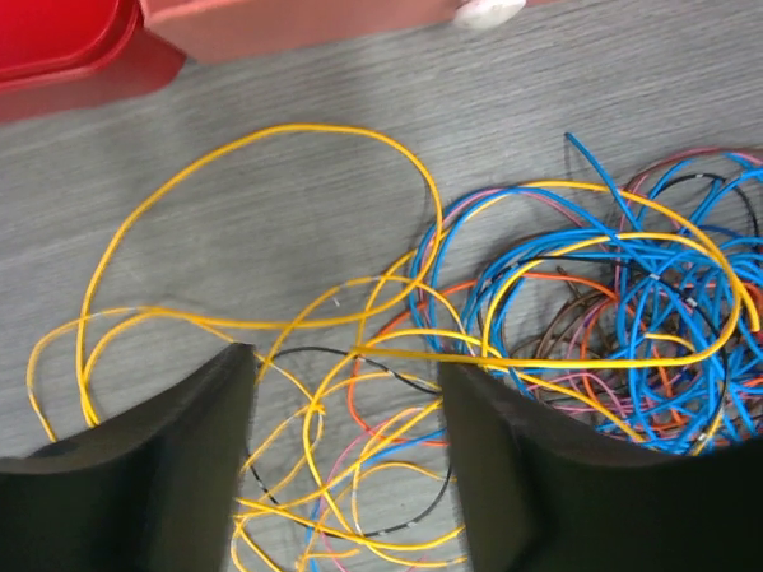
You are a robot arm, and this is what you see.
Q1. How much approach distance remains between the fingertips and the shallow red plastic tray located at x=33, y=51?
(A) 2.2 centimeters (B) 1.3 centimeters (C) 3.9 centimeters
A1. C

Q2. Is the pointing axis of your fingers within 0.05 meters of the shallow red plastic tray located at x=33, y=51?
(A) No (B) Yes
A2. A

